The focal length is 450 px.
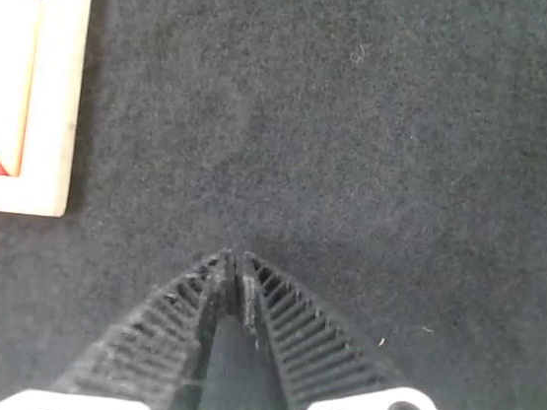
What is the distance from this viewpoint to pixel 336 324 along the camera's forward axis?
0.317 ft

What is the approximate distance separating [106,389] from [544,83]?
0.15 m

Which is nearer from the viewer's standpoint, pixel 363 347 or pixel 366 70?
pixel 363 347

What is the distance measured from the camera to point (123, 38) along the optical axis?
0.13 metres

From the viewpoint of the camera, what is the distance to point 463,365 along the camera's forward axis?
135 mm

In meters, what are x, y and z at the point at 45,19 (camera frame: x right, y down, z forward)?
(-0.065, -0.053, 0.127)

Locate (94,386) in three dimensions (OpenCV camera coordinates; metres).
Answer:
(-0.031, 0.032, 0.078)

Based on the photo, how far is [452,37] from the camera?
0.460ft

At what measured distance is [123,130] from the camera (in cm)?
13.2

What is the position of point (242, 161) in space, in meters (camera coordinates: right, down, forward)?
(-0.009, -0.013, 0.133)

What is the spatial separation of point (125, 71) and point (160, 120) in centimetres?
1.8

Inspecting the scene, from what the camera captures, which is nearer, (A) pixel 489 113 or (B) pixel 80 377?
(B) pixel 80 377

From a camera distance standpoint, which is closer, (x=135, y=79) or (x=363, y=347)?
(x=363, y=347)

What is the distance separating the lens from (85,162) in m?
0.13

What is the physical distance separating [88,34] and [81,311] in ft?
0.27

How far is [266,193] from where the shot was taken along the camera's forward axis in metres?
0.13

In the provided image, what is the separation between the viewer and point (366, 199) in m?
0.14

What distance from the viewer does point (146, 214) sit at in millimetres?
131

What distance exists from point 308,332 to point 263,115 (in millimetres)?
68

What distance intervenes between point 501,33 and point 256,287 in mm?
110
